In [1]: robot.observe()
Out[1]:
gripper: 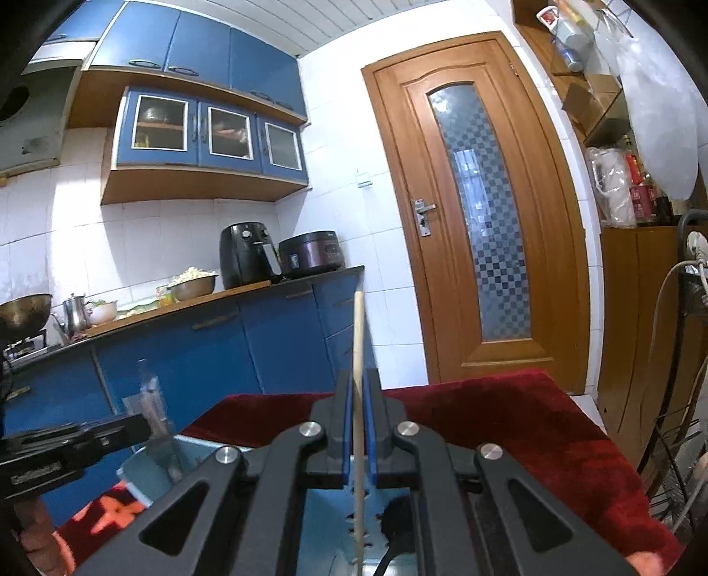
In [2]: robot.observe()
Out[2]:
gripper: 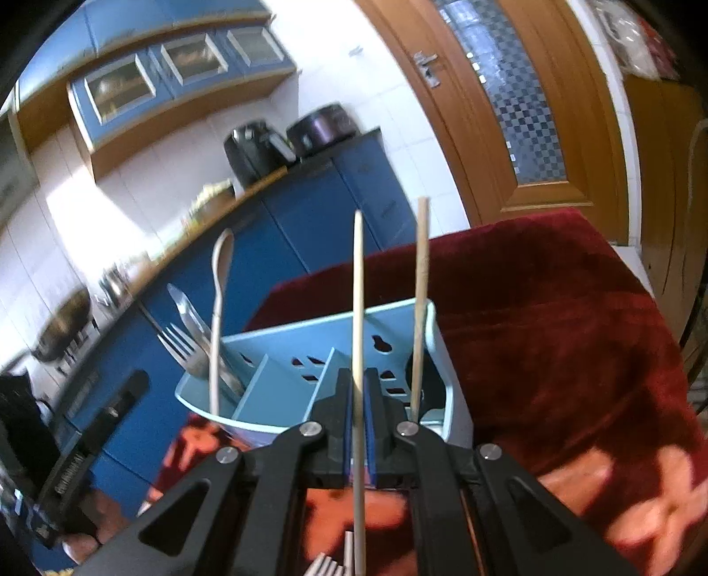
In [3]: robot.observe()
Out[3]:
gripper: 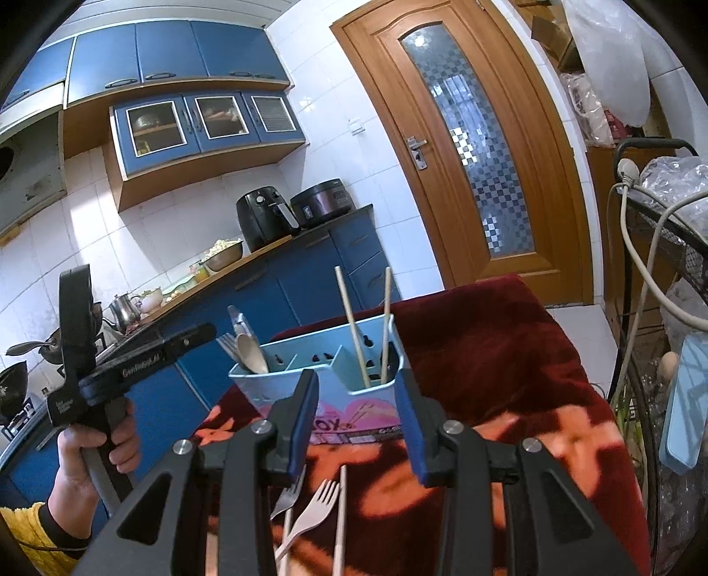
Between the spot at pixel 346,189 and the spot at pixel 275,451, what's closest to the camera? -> The spot at pixel 275,451 is closest.
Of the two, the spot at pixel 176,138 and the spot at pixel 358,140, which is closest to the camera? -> That would be the spot at pixel 176,138.
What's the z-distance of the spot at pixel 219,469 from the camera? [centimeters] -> The camera is 6.5 cm from the spot at pixel 219,469.
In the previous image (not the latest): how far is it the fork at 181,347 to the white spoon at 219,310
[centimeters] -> Looks like 4.7 cm.
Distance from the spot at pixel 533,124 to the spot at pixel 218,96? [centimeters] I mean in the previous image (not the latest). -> Around 135.9 cm.
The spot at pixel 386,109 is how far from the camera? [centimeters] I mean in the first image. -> I'd say 113.9 cm.
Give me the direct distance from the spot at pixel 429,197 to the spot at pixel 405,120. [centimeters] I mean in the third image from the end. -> Estimated: 43.7 cm.
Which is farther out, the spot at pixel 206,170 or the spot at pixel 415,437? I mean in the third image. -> the spot at pixel 206,170
